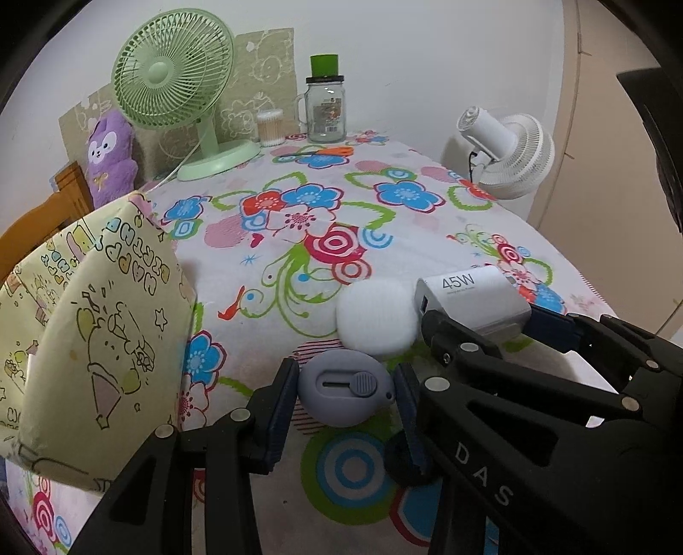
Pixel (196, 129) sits 16.8 in from the camera.
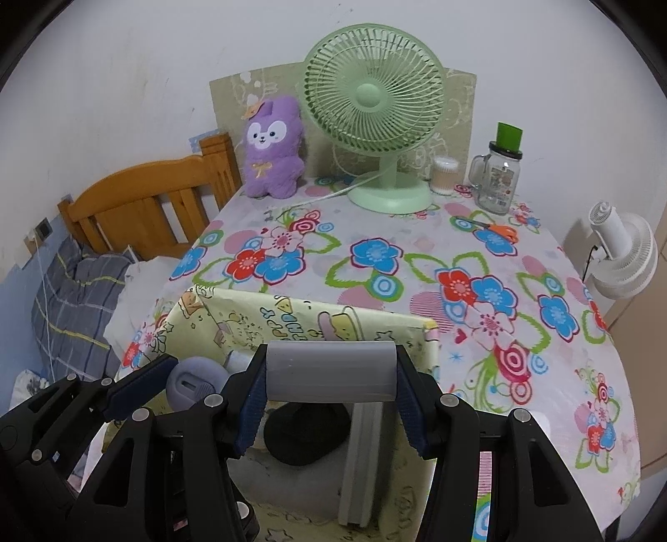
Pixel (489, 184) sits 16.0 in from the camera.
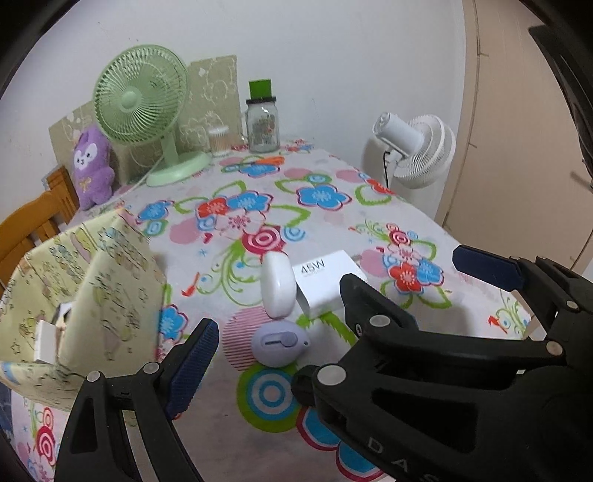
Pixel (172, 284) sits 8.5 in from the camera.
